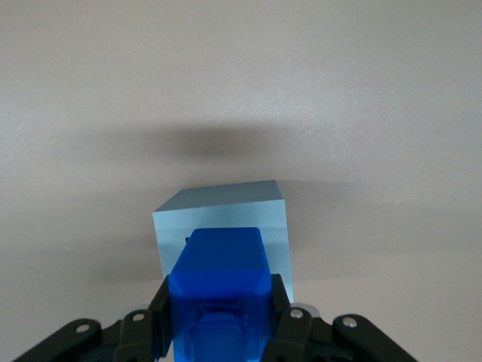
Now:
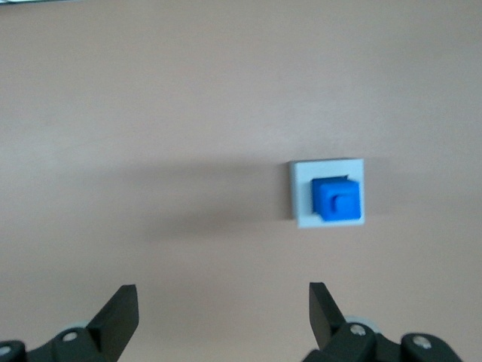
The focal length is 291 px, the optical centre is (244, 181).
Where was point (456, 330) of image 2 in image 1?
out of view
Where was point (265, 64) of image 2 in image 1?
[135, 22]
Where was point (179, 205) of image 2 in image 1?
out of view
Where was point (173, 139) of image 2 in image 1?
out of view
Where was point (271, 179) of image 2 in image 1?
[149, 224]
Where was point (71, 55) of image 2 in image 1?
out of view
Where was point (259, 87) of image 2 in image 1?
[125, 64]
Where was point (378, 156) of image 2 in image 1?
[331, 194]
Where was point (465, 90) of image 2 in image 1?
out of view
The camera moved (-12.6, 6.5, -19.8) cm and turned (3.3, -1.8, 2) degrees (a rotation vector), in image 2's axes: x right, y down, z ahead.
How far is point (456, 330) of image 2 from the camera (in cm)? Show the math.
Same point in image 1: out of view, so can't triangulate
Estimated depth ≈ 48.0 cm
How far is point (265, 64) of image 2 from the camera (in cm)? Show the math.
Same point in image 1: (135, 22)
Lens distortion: small
Corrected for the turn = (135, 22) rotated by (-3.3, 1.8, -2) degrees = (143, 48)
Shift in x = 143 − 265 = -122 px
Pixels from centre = 143 − 244 = -101 px
Depth = (focal length × move right − pixels from centre × move ahead) ÷ shift = (291 × (-12.6) − (-101) × (-19.8)) ÷ (-122) = (-3666.6 − 1999.8) ÷ (-122) = -5666.4 ÷ (-122) = 46.4 cm
